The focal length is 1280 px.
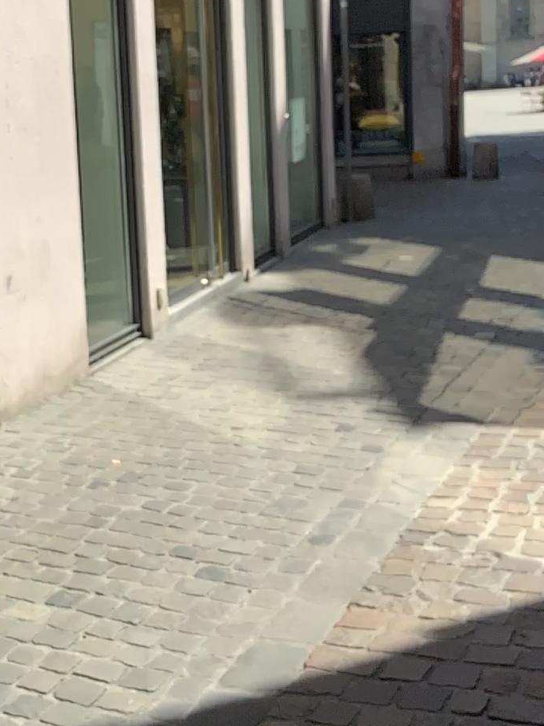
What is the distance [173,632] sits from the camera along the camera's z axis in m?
3.17

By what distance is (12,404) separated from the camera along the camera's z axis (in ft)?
16.0

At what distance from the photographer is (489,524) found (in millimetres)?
3781

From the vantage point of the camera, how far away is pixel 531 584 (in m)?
3.44

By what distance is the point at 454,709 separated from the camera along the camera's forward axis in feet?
9.17

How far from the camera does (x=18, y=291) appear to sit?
4.86 m

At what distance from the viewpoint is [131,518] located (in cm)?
385

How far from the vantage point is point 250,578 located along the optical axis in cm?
346
